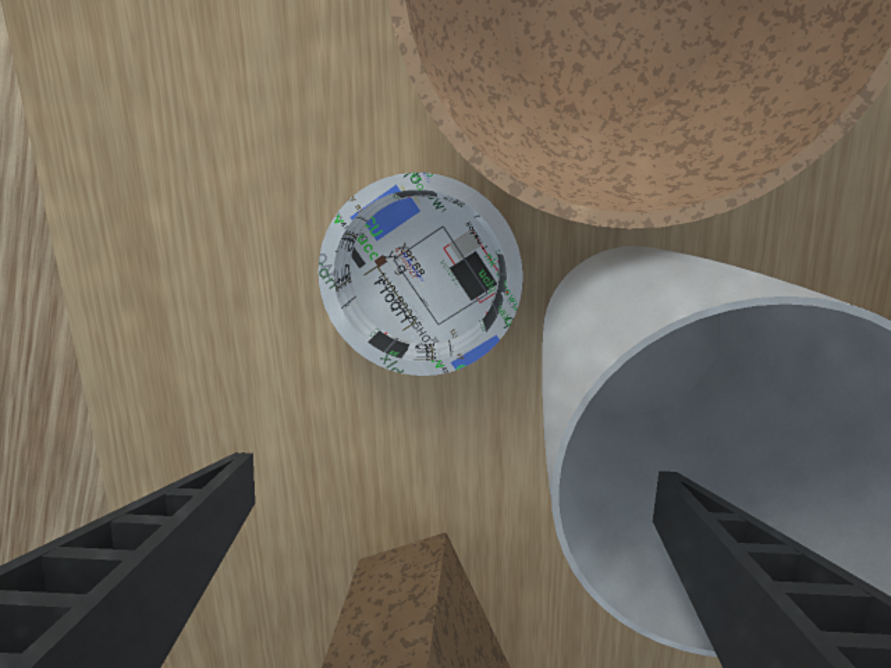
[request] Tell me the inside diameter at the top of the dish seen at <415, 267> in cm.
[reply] 5
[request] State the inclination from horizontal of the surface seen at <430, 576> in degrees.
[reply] 90
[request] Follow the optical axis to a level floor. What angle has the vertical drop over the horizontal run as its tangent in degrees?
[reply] 73
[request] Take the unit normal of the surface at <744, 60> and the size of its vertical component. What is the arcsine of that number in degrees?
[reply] 42
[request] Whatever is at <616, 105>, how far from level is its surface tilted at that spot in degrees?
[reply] 0
